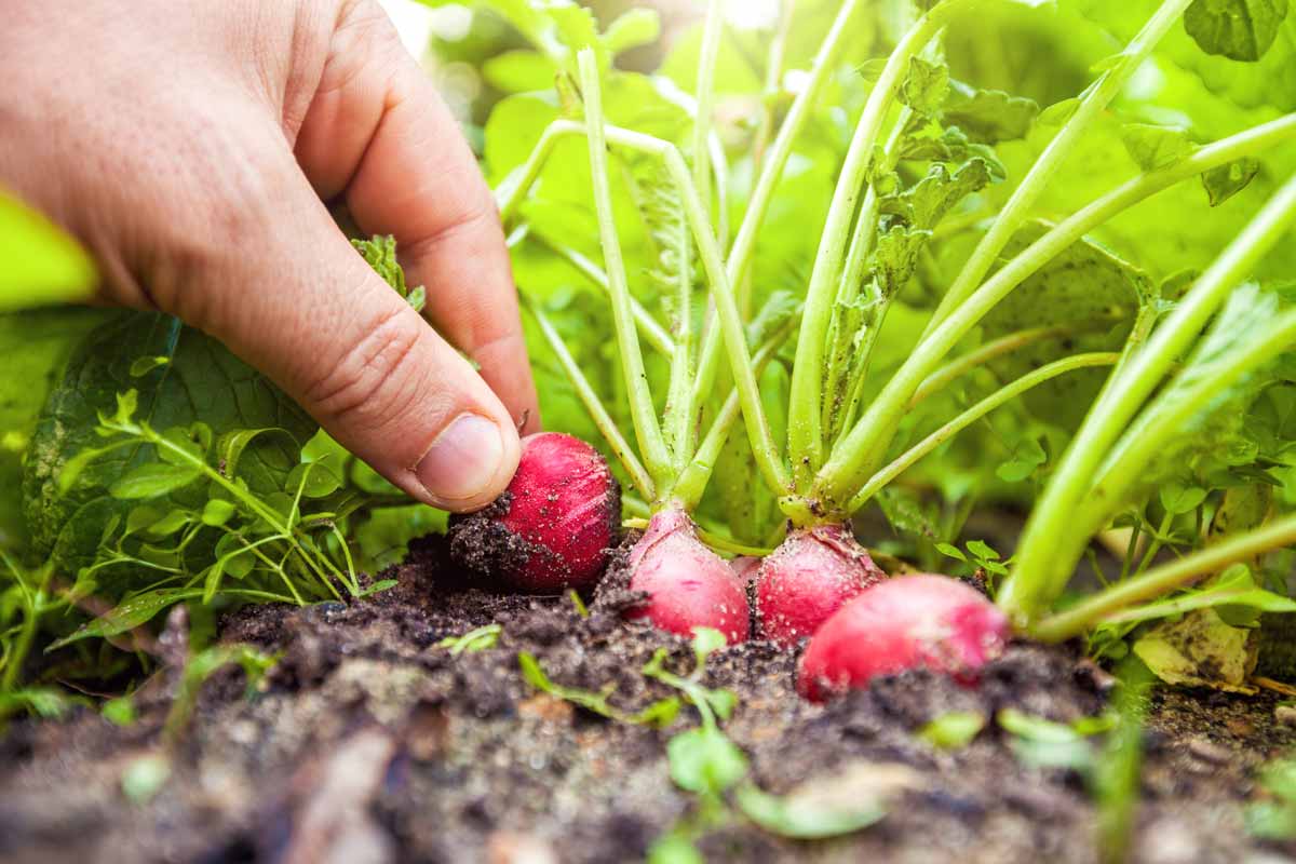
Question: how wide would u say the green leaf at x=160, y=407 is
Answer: Something like 0.05 m.

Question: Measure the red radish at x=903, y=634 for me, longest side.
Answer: My estimate is 0.03 m.

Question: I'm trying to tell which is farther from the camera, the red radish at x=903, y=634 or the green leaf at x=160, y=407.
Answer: The green leaf is more distant.

